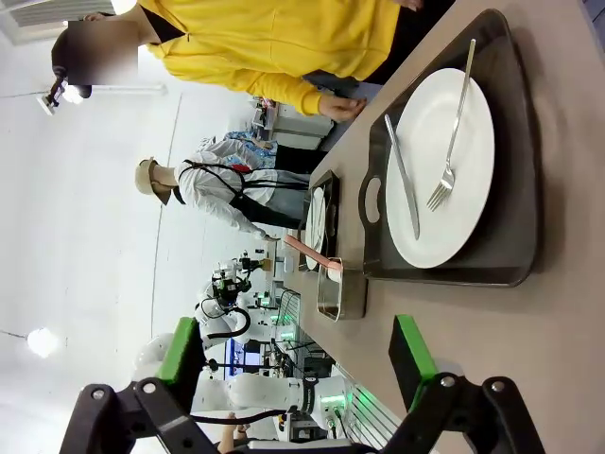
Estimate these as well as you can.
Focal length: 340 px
Prompt: So how far away from us is the spot at column 29, row 247 in this picture, in cm?
Response: about 419 centimetres

Prompt: So how far away from us is the spot at column 376, row 160 in this picture, in cm?
Response: about 64 centimetres

Prompt: So how far away from us is the spot at column 477, row 38 in this picture, in cm?
Response: about 33 centimetres

Prompt: So how far away from us is the spot at column 136, row 202 in this picture, in cm?
Response: about 483 centimetres

Prompt: So how far away from us is the spot at column 546, row 353 in this picture, in cm?
Response: about 22 centimetres

Prompt: So how far away from us is the spot at column 586, row 192 in this picture, in cm?
Response: about 20 centimetres

Prompt: Say the depth of the spot at column 550, row 270. Answer in cm.
Response: about 24 centimetres

Prompt: If I drew a straight line from the spot at column 29, row 247 to the spot at column 136, row 202, how long would it be, in cm?
Response: about 204 centimetres

